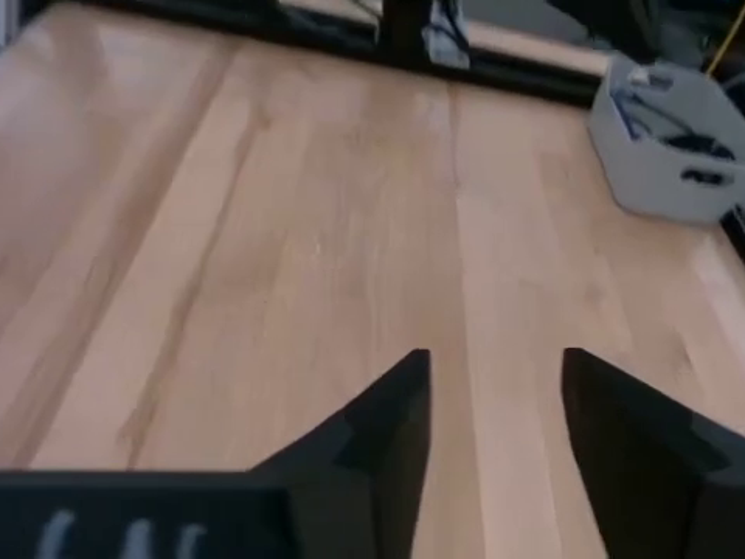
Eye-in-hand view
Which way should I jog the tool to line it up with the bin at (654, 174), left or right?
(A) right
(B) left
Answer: A
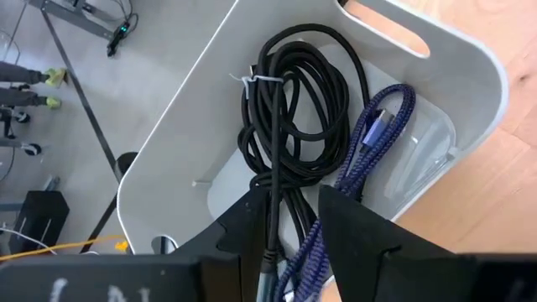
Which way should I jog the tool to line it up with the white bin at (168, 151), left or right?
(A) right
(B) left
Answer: B
